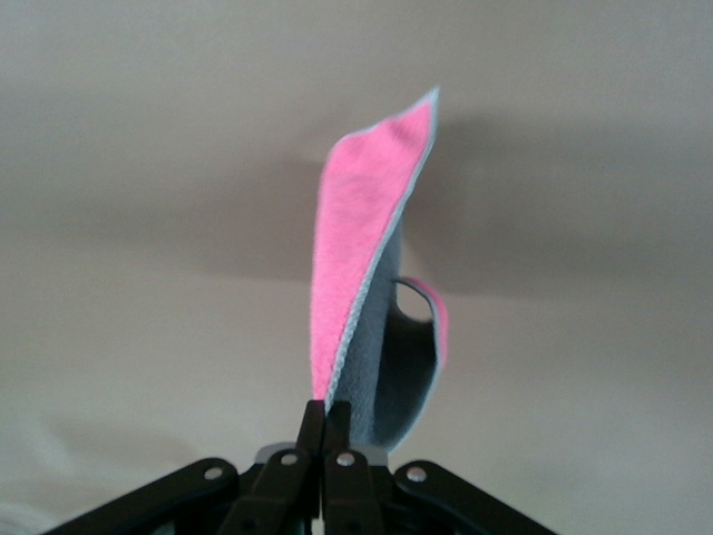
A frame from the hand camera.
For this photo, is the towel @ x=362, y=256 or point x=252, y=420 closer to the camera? the towel @ x=362, y=256
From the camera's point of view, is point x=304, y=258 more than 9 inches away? yes
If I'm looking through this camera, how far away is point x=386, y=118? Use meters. roughly 0.393 meters
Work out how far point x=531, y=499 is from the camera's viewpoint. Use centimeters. roughly 61.4 centimeters
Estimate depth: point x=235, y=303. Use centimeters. roughly 49.8 centimeters
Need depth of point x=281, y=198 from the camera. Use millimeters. roughly 436 millimeters
